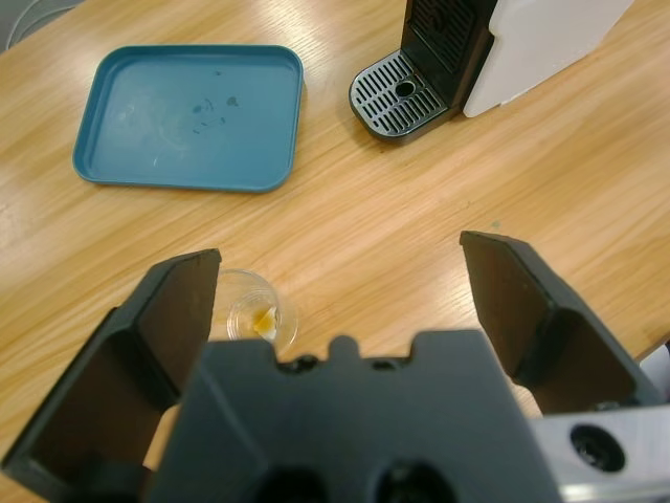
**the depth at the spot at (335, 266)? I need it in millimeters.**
304 millimeters

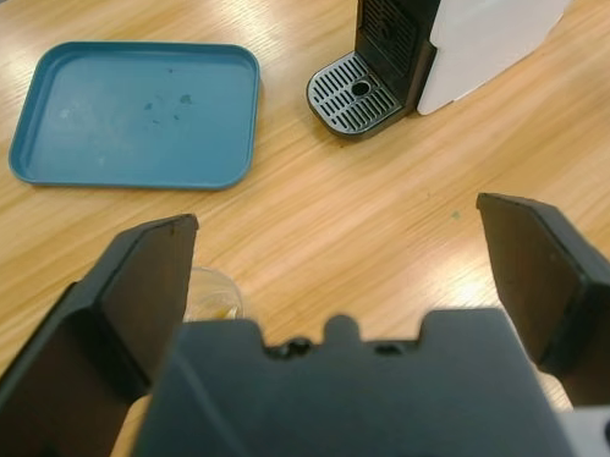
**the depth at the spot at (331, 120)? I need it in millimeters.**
362 millimeters

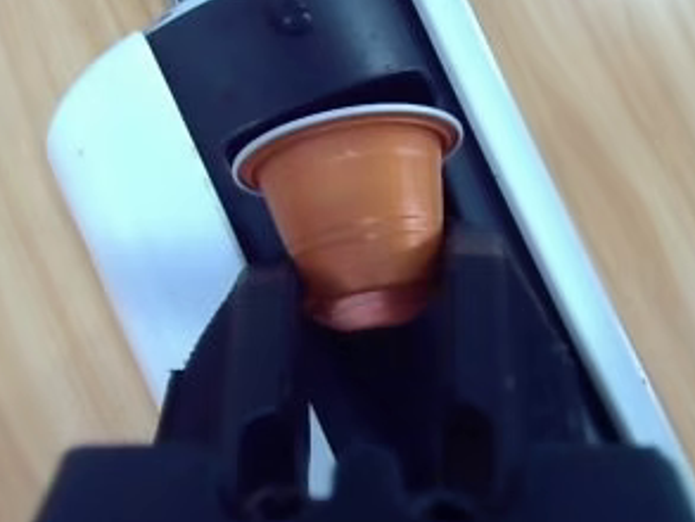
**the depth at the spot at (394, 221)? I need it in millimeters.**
103 millimeters

